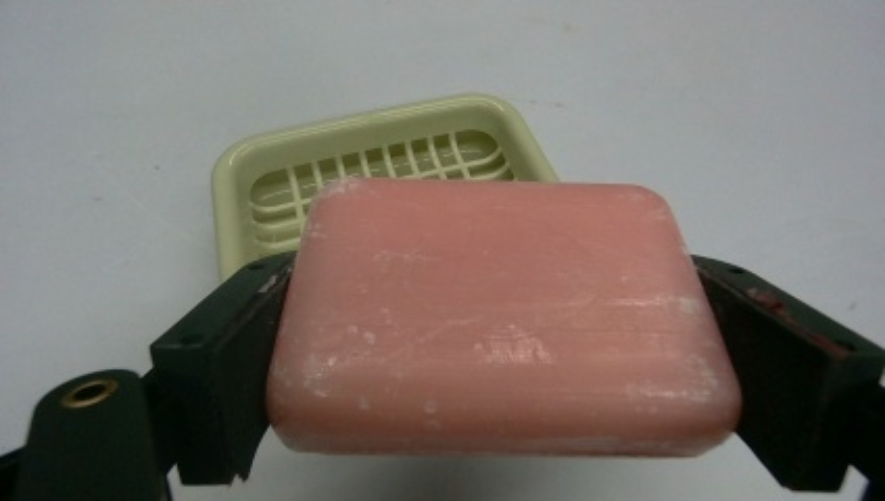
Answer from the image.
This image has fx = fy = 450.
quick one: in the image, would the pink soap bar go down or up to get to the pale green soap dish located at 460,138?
up
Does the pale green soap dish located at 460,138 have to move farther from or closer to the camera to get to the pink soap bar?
closer
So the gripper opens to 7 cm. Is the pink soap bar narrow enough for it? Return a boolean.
true
